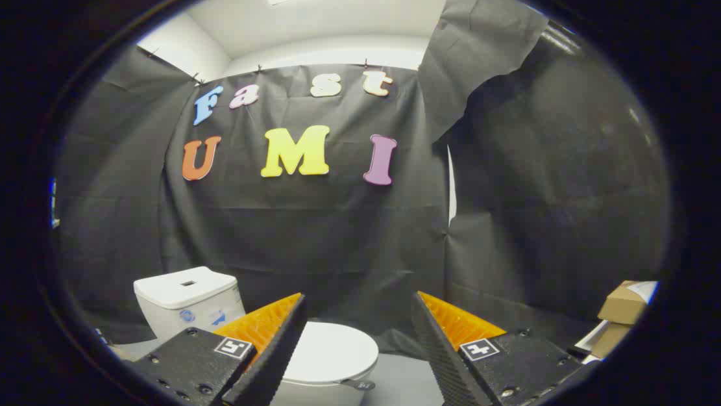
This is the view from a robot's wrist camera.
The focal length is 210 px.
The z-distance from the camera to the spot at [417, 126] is 43 in.
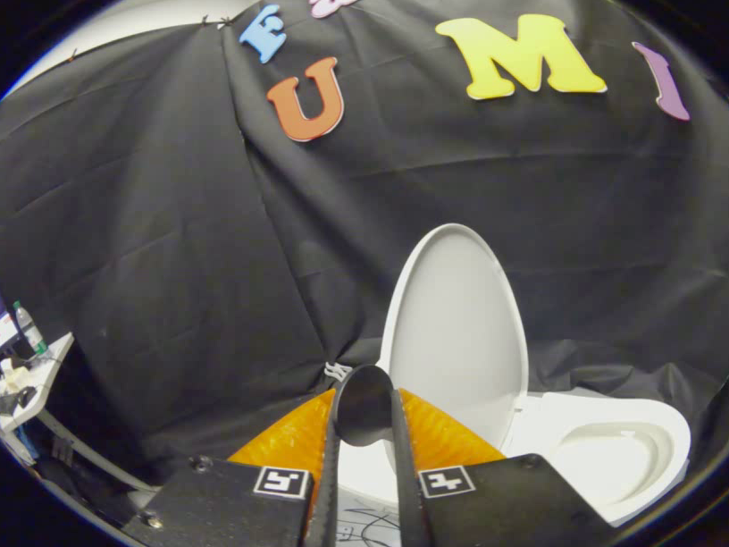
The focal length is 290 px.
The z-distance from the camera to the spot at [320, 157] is 40 in.
